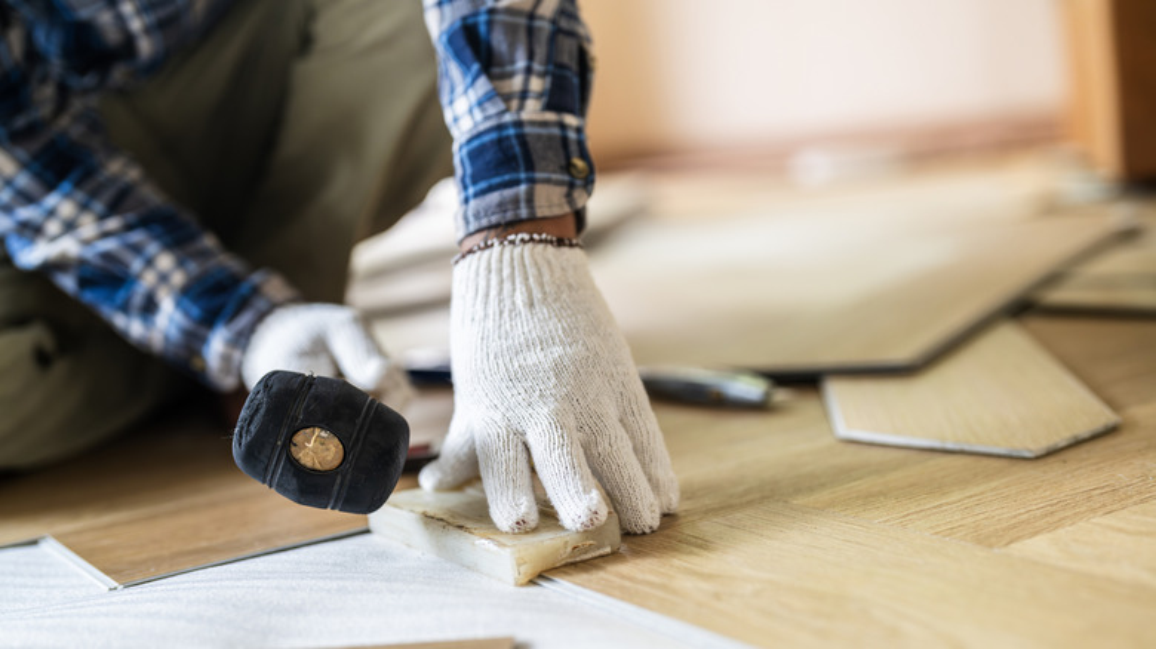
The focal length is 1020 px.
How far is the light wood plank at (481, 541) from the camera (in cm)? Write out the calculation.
Edge pixels: (367, 518), (619, 548)
Physical span ≈ 19.6 cm
Span in the image = √((619 − 367)² + (548 − 518)²) = 254 px
Depth = focal length × physical span / span in the image = 1020 × 19.6 / 254 = 78.7 cm
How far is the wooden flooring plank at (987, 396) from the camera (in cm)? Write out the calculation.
Edge pixels: (821, 385), (1119, 424)
Physical span ≈ 32.2 cm
Span in the image = √((1119 − 821)² + (424 − 385)²) = 301 px
Depth = focal length × physical span / span in the image = 1020 × 32.2 / 301 = 109.1 cm
